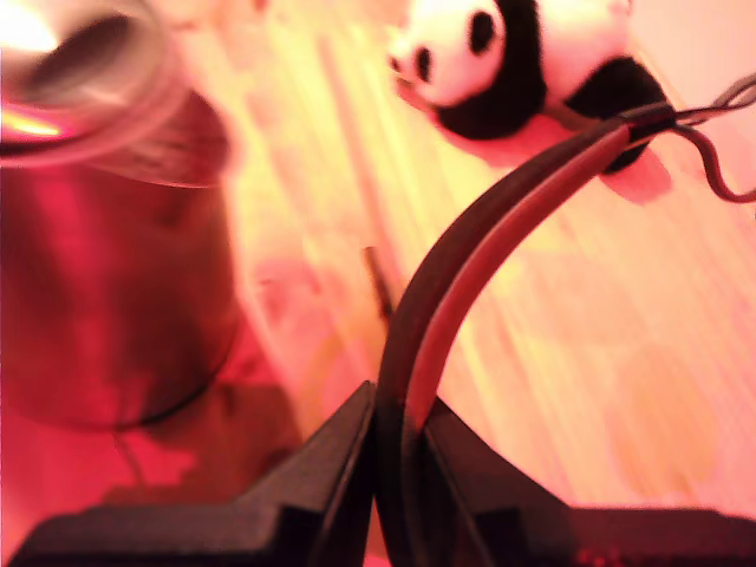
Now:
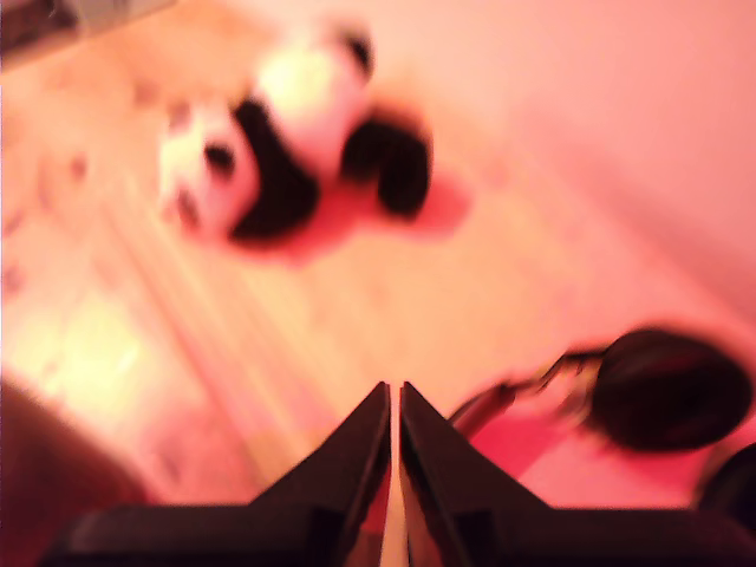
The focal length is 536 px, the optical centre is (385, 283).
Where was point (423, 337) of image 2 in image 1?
[598, 284]
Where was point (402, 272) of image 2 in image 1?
[592, 216]
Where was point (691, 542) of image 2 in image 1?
on the gripper
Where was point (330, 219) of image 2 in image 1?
[536, 137]
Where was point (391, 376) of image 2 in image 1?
[560, 305]
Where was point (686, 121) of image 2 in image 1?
out of view
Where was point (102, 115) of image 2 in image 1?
out of view
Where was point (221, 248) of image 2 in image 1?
[428, 117]
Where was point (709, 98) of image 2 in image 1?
out of view
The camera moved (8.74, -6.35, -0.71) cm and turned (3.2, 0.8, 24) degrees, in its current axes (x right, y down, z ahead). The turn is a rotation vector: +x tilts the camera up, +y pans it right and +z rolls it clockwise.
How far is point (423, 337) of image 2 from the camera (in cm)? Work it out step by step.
In image 1: (598, 284)
Lens distortion: small
Corrected for the turn = (598, 284) rotated by (-3.2, -0.8, -24) degrees = (577, 228)
Disparity in x = 577 − 423 = 154 px
Pixels from centre = 577 − 385 = 192 px
Depth = (focal length × move right − pixels from centre × move ahead) ÷ disparity = (536 × 8.74 − 192 × (-0.71)) ÷ 154 = (4684.64 − (-136.32)) ÷ 154 = 4820.96 ÷ 154 = 31.3 cm
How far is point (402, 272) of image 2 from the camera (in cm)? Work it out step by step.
In image 1: (592, 216)
Lens distortion: small
Corrected for the turn = (592, 216) rotated by (-3.2, -0.8, -24) degrees = (543, 170)
Disparity in x = 543 − 402 = 141 px
Pixels from centre = 543 − 385 = 158 px
Depth = (focal length × move right − pixels from centre × move ahead) ÷ disparity = (536 × 8.74 − 158 × (-0.71)) ÷ 141 = (4684.64 − (-112.18)) ÷ 141 = 4796.82 ÷ 141 = 34.0 cm
